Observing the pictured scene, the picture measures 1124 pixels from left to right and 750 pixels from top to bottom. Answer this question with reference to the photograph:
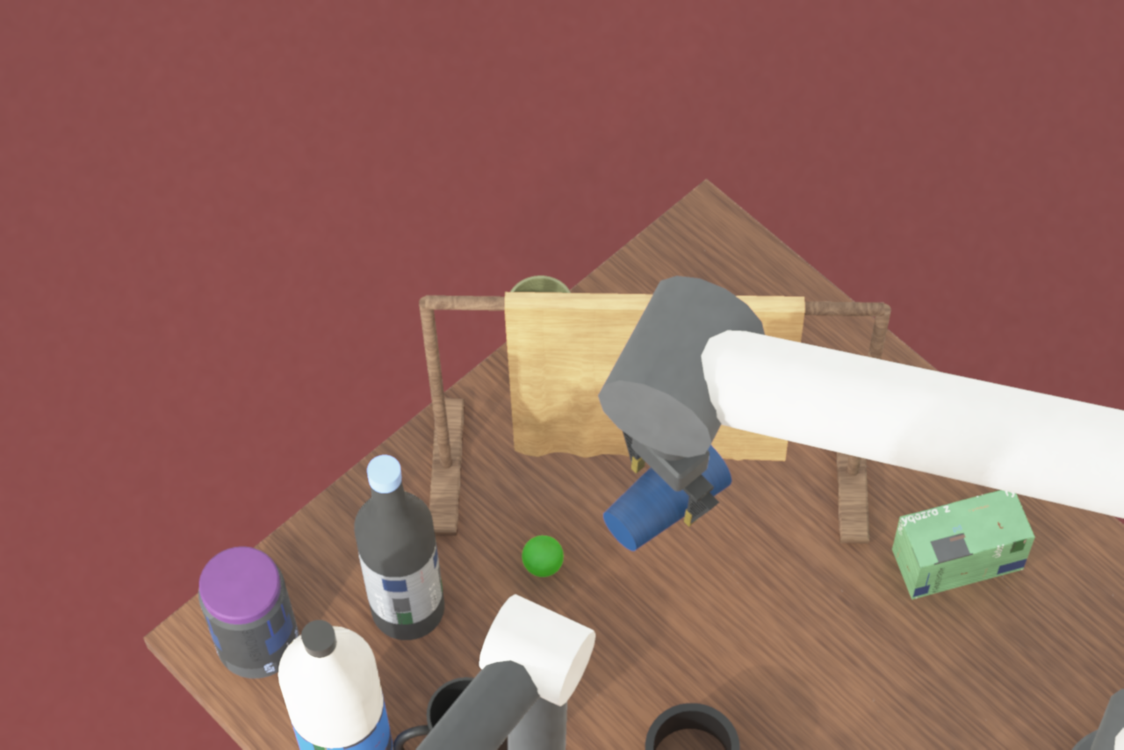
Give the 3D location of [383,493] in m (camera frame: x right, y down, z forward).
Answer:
(-0.165, 0.109, 2.151)

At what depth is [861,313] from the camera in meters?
2.18

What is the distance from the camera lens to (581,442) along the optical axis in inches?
93.96

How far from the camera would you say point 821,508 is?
245.1 centimetres

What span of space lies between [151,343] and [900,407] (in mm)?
1945

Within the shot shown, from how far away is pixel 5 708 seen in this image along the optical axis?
128.54 inches

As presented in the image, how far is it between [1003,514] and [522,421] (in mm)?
494

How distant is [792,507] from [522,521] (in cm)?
28.3

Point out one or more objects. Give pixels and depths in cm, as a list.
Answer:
- ball (543, 556): 238.3 cm
- bottle (399, 556): 221.9 cm

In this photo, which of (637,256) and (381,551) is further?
(637,256)

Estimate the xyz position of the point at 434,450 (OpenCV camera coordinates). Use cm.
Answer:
(-13.6, 8.0, 248.0)

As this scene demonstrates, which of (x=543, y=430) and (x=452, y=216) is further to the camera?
(x=452, y=216)

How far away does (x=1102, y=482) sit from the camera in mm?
1757

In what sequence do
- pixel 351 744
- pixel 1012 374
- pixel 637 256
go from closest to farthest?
pixel 351 744 → pixel 637 256 → pixel 1012 374

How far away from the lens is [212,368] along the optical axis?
3536 mm

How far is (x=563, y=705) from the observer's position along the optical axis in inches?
68.22

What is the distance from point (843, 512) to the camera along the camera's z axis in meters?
2.43

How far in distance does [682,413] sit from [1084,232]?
74.13 inches
